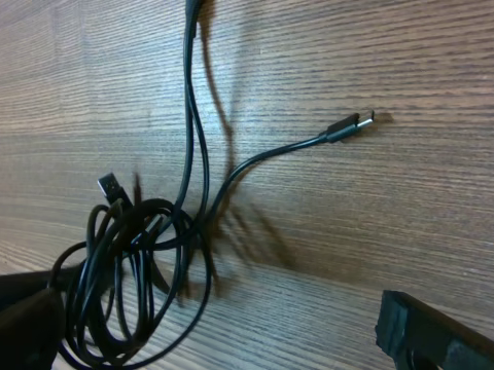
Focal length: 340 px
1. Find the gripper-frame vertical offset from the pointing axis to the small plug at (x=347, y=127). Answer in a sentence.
The up/down offset of the small plug at (x=347, y=127) from the tool axis, in the tool frame, is 3.0 centimeters up.
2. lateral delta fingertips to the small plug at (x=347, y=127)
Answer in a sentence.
The side-to-side move that centers the gripper on the small plug at (x=347, y=127) is 5.7 centimeters to the right.
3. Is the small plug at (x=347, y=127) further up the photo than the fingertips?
Yes.
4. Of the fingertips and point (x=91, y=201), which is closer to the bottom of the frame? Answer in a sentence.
The fingertips are closer to the bottom edge than point (x=91, y=201).
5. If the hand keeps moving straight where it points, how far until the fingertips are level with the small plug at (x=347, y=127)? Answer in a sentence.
Depth-wise, along the approach, the small plug at (x=347, y=127) lies in front of the fingers by 8.4 centimeters.
